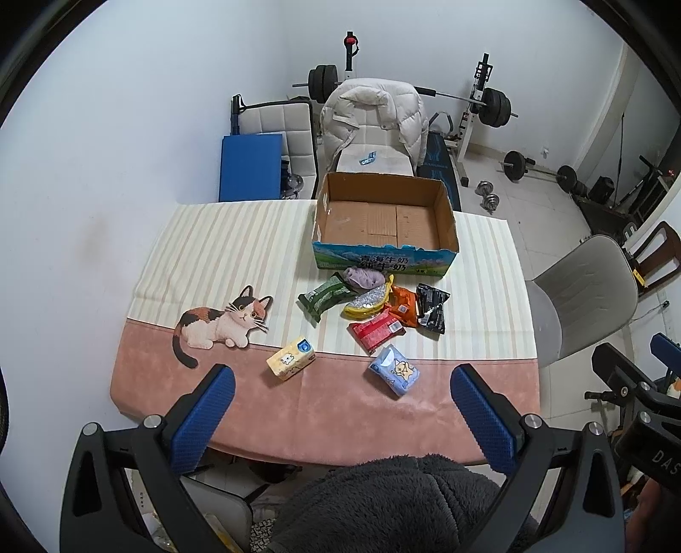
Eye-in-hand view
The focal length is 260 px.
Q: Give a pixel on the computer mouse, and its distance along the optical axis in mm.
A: Computer mouse not visible
Q: What's the range from the camera to the spot at pixel 261,246?
A: About 662 millimetres
Q: At which pixel can you see the yellow tissue pack, and how far away, in mm?
A: 292,357, 456 millimetres
Q: I'd like to know the distance between the blue tissue pack near 393,369 and the spot at pixel 477,76.
A: About 1915 millimetres
Q: Guess how far the open empty cardboard box is from the lens.
A: About 590 millimetres
Q: Give the pixel coordinates of a white jacket.
A: 410,113
Q: What's the camera depth reading for the spot at pixel 150,114?
A: About 477 millimetres
